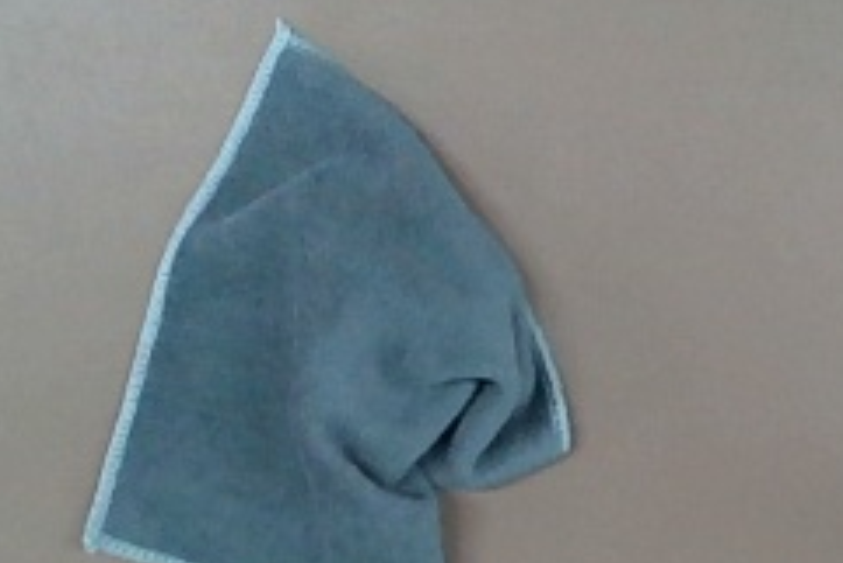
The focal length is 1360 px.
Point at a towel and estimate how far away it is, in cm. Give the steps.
Pixel: (341, 354)
Edges: (160, 278), (569, 412)
Size in the image = √((569 - 160)² + (412 - 278)²) = 430 px
True size ≈ 17.5 cm
Depth = focal length × true size / size in the image = 1360 × 17.5 / 430 = 55.3 cm
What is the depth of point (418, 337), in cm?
51.6
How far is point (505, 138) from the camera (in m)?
0.542
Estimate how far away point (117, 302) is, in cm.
55.7
